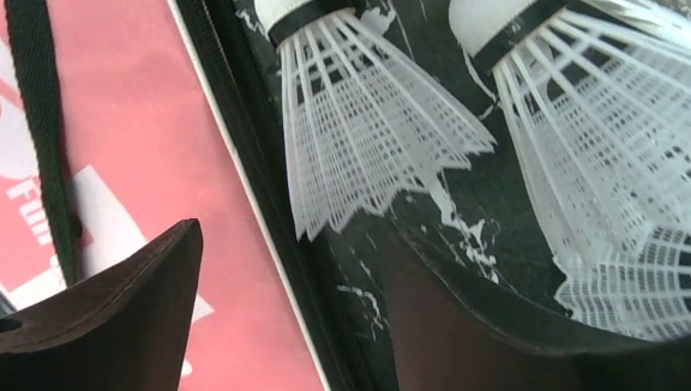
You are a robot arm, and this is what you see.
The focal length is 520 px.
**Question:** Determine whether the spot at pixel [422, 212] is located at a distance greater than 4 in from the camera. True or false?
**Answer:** True.

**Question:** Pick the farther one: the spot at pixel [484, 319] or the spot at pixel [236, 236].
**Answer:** The spot at pixel [236, 236].

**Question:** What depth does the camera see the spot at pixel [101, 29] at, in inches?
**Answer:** 6.8 in.

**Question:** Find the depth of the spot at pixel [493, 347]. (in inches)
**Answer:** 2.7 in.

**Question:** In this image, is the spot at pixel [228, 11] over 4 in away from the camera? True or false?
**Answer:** True.

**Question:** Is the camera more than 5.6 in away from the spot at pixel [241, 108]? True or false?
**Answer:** True.

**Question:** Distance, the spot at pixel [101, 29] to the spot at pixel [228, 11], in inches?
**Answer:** 1.9 in.

